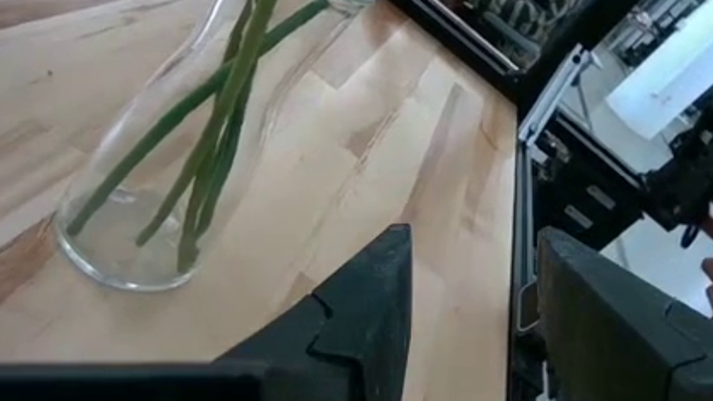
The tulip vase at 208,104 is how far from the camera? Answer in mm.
182 mm
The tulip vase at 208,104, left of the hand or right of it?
left
